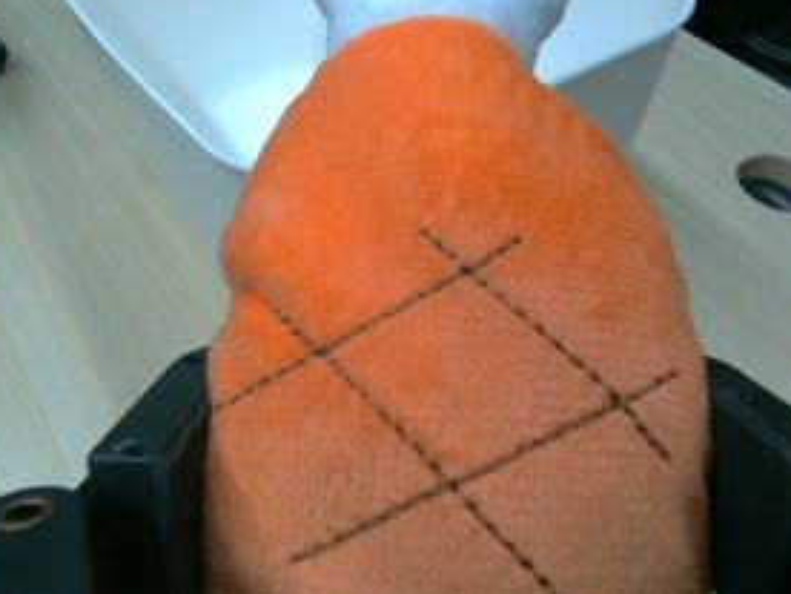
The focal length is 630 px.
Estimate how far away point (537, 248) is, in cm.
7.3
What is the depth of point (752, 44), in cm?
159.3
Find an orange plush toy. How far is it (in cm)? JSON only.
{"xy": [457, 454], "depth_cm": 6.7}
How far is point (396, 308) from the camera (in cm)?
7.2
